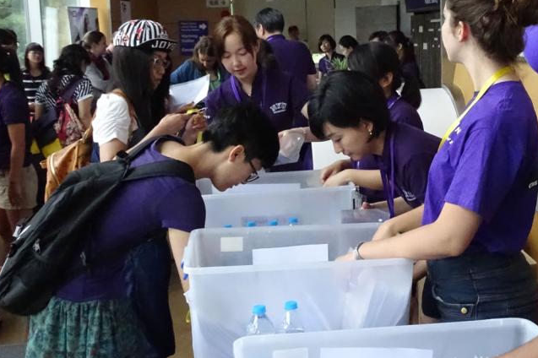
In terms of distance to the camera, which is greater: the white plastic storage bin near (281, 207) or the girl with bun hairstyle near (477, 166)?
The white plastic storage bin, by depth.
